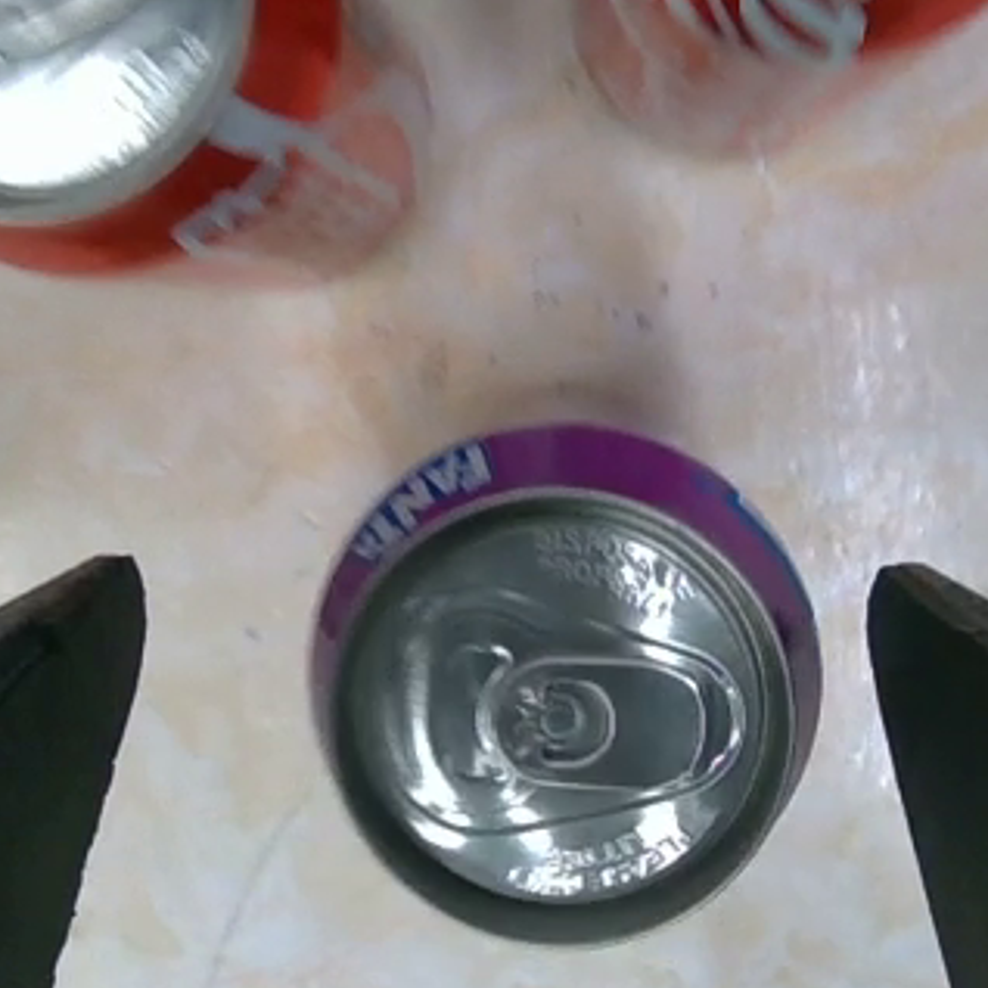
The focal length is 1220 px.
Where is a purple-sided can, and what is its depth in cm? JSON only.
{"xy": [573, 675], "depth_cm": 13.8}
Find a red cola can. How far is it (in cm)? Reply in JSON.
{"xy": [88, 23], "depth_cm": 13.6}
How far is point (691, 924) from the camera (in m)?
0.258
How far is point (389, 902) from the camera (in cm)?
26.0
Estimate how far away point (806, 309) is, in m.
0.247
